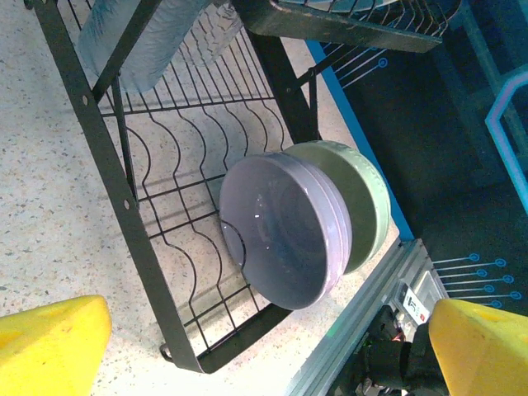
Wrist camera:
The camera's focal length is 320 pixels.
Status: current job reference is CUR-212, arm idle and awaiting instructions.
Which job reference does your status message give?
CUR-212
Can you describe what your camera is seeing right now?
I see a black wire dish rack on a speckled countertop holding stacked bowls and some clear items, with a dark panel with blue line patterns alongside and yellow gripper fingers at the edges.
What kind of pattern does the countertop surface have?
It is pale with small speckles scattered all over it.
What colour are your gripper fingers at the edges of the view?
Bright yellow
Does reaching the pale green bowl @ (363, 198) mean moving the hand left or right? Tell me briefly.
For the pale green bowl @ (363, 198), it's right.
